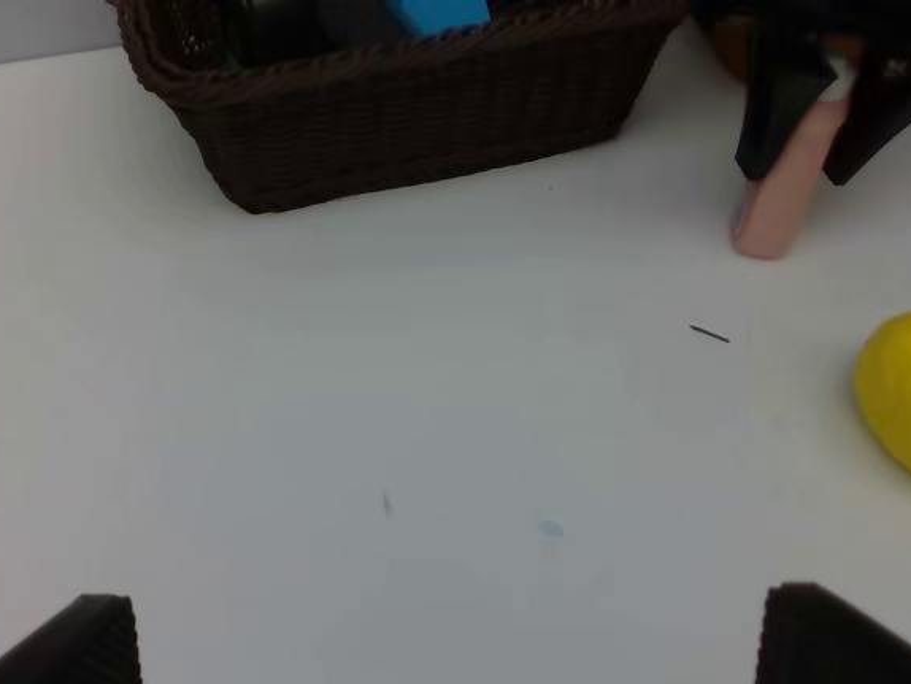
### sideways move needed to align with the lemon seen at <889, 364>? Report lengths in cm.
20.2 cm right

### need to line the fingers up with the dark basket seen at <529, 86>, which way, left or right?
right

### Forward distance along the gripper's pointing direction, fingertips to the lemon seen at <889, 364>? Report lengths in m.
around 0.288 m

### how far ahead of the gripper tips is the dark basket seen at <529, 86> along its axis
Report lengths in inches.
around 16.7 in

